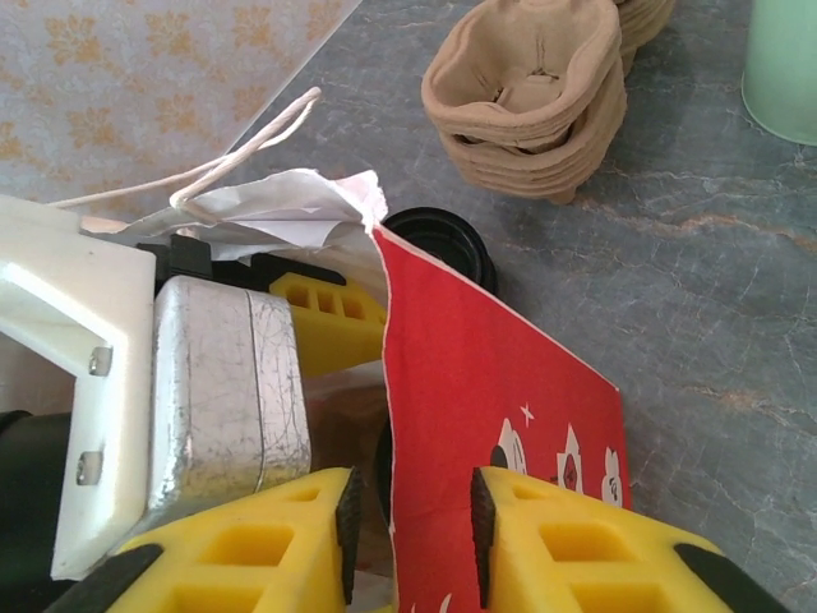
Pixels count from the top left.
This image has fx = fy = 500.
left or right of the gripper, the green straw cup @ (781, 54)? right
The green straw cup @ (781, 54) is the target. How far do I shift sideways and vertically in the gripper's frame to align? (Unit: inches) 7.7 right, 3.0 up
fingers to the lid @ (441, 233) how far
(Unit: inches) 10.5
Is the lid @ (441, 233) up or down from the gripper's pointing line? down
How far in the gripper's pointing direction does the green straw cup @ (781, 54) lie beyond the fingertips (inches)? 8.9
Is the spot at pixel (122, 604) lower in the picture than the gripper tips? yes
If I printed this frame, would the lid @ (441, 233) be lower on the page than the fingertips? no
